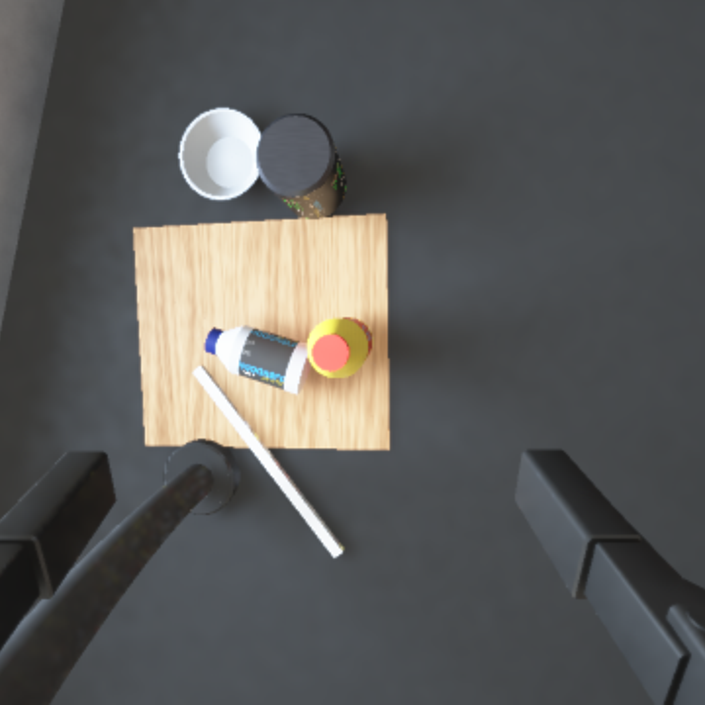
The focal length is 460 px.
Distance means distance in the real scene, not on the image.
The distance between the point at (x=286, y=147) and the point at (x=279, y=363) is 210 millimetres.
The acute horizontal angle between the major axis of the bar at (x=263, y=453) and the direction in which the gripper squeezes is 52 deg.
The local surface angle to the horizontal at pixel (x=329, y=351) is 0 deg.
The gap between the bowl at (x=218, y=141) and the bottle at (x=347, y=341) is 173 millimetres.
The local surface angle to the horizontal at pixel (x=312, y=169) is 1 deg.
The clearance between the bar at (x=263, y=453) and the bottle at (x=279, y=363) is 29 millimetres.
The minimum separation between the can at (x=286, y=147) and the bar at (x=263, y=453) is 210 millimetres.
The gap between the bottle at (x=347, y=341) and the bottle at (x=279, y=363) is 10 millimetres.
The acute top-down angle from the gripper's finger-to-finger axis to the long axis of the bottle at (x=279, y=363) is 17 deg.
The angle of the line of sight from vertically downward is 7 deg.
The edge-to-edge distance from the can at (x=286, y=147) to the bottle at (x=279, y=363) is 134 millimetres.
